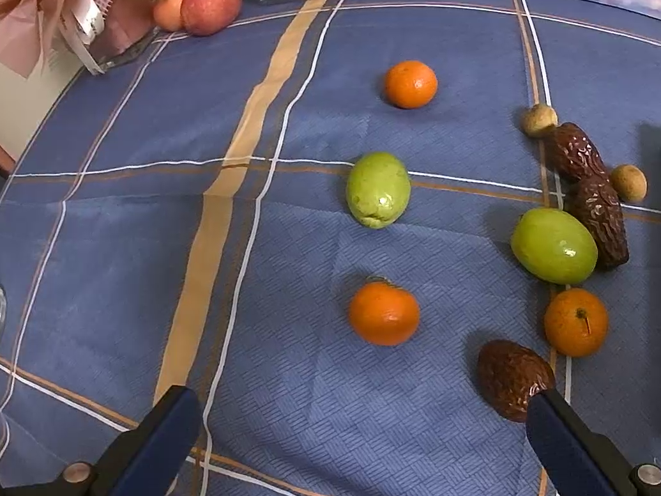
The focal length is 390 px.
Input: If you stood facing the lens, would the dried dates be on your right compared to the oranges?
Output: no
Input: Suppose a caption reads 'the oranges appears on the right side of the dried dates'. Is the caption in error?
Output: yes
